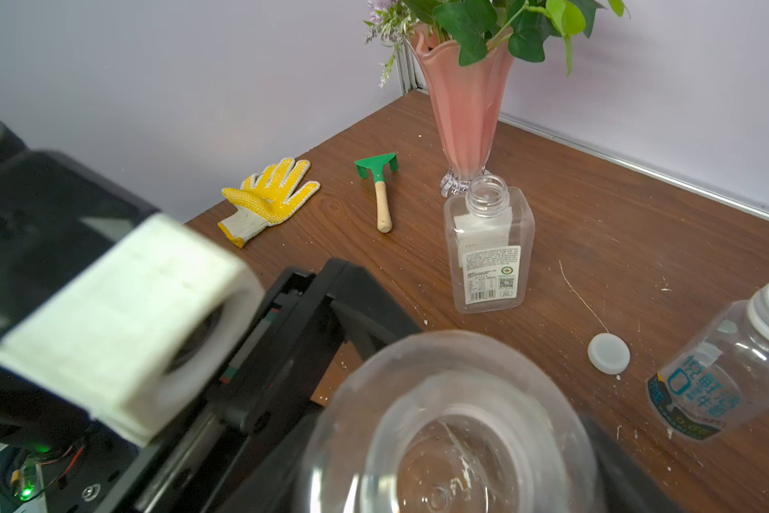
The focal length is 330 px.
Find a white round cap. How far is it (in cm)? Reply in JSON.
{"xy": [608, 350], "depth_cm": 36.6}
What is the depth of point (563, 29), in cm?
29.0
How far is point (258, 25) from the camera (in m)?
0.576
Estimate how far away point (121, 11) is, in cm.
45.8
